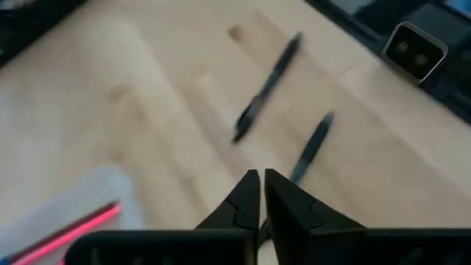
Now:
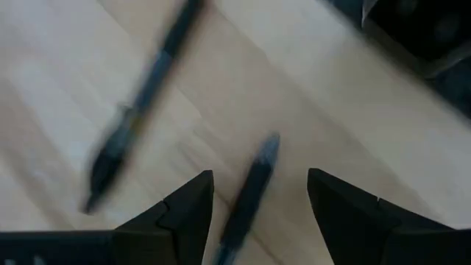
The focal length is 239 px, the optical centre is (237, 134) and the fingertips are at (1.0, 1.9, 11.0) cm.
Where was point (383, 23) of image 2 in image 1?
[390, 55]
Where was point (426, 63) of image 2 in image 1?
[416, 76]
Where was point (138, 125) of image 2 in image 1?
[260, 105]
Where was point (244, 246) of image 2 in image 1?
[311, 164]
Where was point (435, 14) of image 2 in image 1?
[414, 51]
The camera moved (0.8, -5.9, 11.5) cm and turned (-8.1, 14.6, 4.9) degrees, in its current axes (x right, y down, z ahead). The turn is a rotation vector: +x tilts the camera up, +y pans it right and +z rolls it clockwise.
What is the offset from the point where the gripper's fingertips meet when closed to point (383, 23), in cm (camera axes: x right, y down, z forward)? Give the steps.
Same point in image 1: (390, 55)
Lens distortion: small
Without the rotation = (390, 55) rotated by (8.1, -14.6, -4.9) degrees = (313, 17)
Shift in x = 313 − 383 = -70 px
Pixels from centre = 313 − 237 = 76 px
Depth = (focal length × move right − pixels from centre × move ahead) ÷ shift = (239 × 0.8 − 76 × 11.5) ÷ (-70) = (191.2 − 874) ÷ (-70) = -682.8 ÷ (-70) = 9.8 cm
Right of the camera ≈ 6.1 cm
Down from the camera ≈ -4.6 cm
From the fingertips = (right, down, depth) − fingertips = (6.1, -4.6, 9.8) − (1.0, 1.9, 11.0) = (5.1, -6.5, -1.2) cm
Is that point where the fingertips would close? no
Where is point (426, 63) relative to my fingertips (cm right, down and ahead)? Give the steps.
Same point in image 1: (416, 76)
Lens distortion: small
Without the rotation = (416, 76) rotated by (8.1, -14.6, -4.9) degrees = (334, 38)
Shift in x = 334 − 426 = -92 px
Pixels from centre = 334 − 237 = 97 px
Depth = (focal length × move right − pixels from centre × move ahead) ÷ shift = (239 × 0.8 − 97 × 11.5) ÷ (-92) = (191.2 − 1115.5) ÷ (-92) = -924.3 ÷ (-92) = 10.0 cm
Right of the camera = (x − centre x) × depth ÷ focal length = (426 − 237) × 10.0 ÷ 239 = 7.9 cm
Down from the camera = (y − centre y) × depth ÷ focal length = (63 − 134) × 10.0 ÷ 239 = -3.0 cm
From the fingertips = (right, down, depth) − fingertips = (7.9, -3.0, 10.0) − (1.0, 1.9, 11.0) = (6.9, -4.9, -1.0) cm
Is that point where the fingertips would close? no
